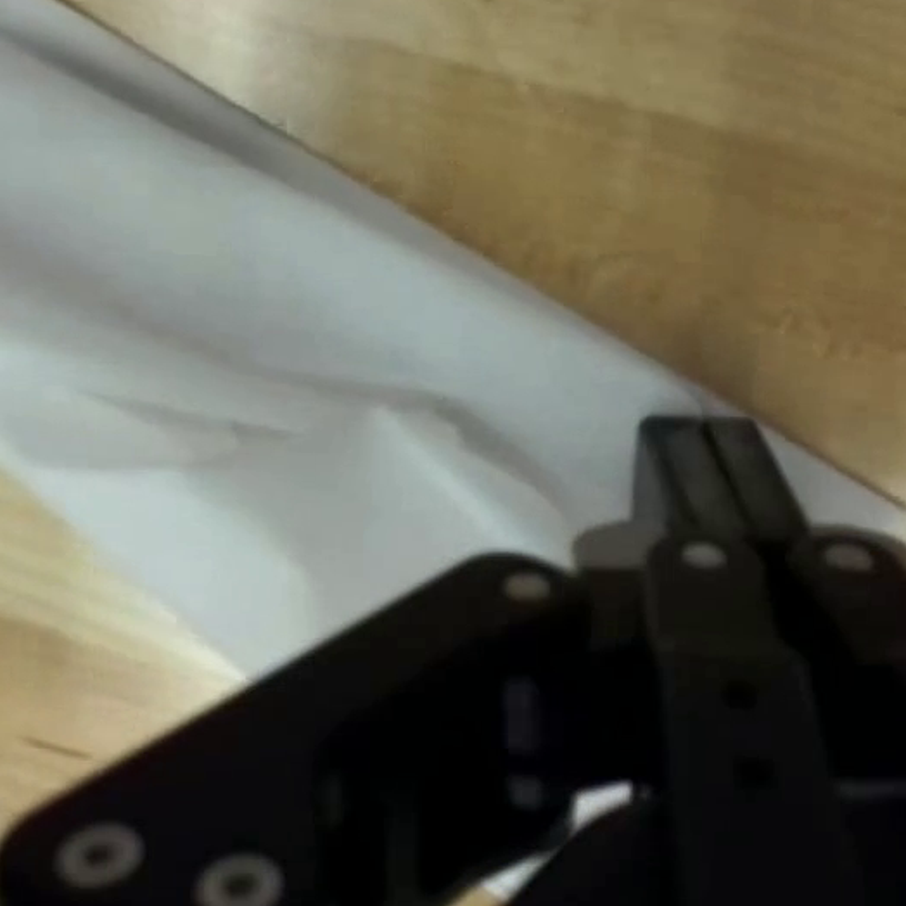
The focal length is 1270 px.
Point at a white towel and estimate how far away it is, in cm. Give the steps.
Location: (308, 412)
Edge pixels: (46, 501), (272, 130)
Apparent size = √((272 - 46)² + (501 - 130)²) = 434 px
Real size ≈ 6.8 cm
Distance from the camera = focal length · real size / apparent size = 1270 · 6.8 / 434 = 19.9 cm
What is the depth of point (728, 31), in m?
0.16
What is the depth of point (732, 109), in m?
0.17
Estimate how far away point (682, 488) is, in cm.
14.7
